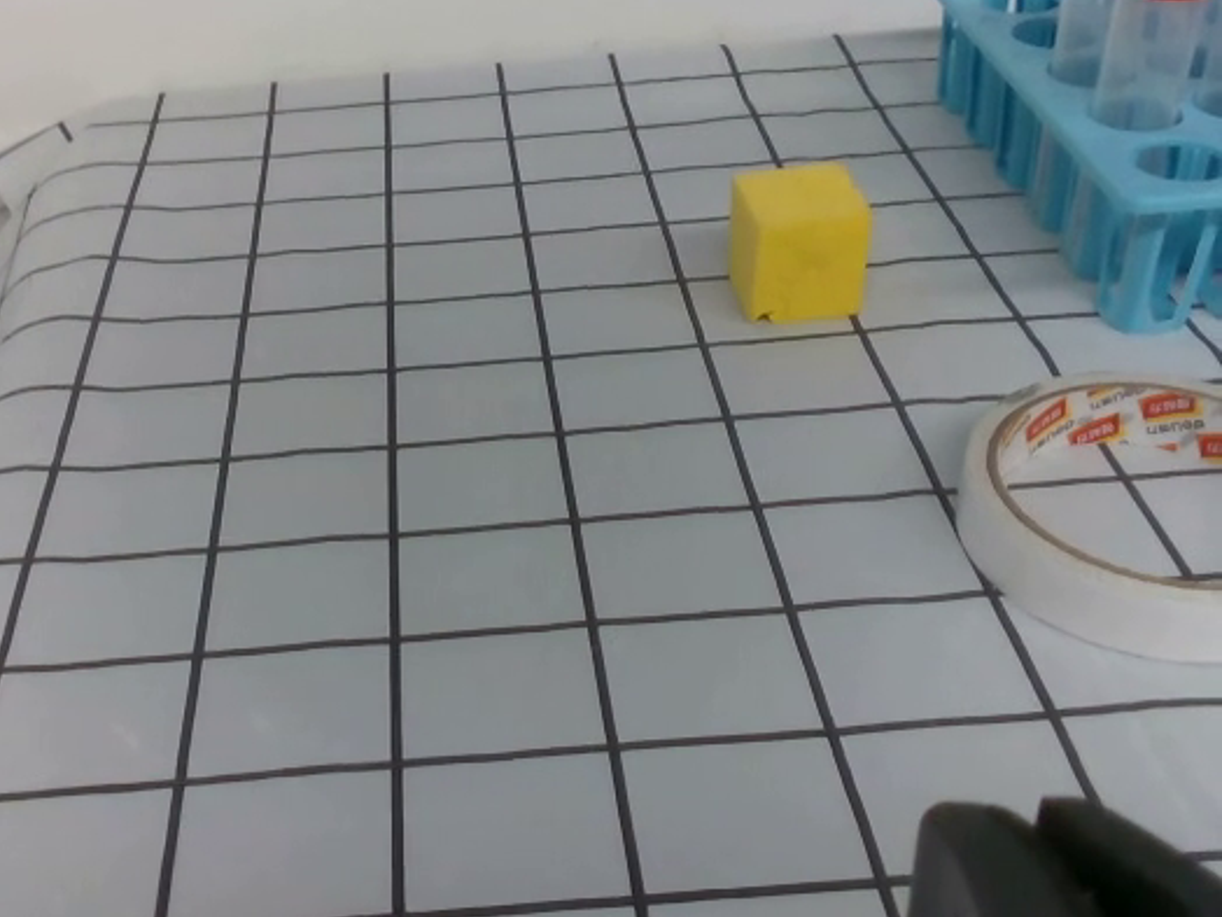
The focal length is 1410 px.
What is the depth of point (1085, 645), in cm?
33.9
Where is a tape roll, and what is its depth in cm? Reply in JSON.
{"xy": [1090, 598], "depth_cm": 33.6}
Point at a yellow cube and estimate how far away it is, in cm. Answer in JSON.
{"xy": [798, 220], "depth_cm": 43.7}
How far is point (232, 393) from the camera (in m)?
0.45
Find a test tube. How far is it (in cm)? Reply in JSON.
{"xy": [1162, 3], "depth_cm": 41.3}
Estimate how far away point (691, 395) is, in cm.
43.1
